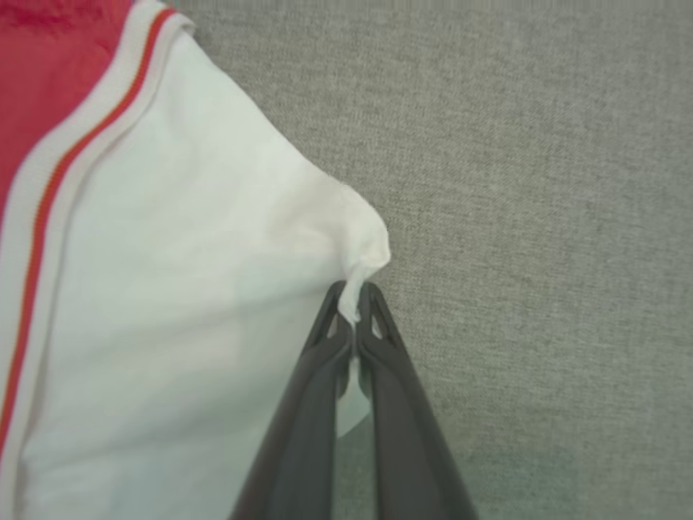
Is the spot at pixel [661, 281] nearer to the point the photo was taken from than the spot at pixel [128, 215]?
no

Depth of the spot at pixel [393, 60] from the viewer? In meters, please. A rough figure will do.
0.11 meters

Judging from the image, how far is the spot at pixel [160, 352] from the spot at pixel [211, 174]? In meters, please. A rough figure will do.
0.05 meters

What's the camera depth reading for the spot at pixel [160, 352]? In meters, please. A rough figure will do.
0.10 meters

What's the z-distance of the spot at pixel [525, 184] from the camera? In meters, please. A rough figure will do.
0.12 meters

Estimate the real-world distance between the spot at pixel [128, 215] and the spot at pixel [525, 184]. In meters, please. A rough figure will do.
0.12 meters

